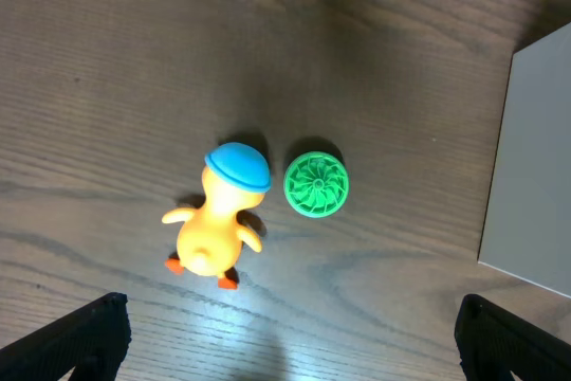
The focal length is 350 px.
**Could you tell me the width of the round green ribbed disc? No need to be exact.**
50 mm

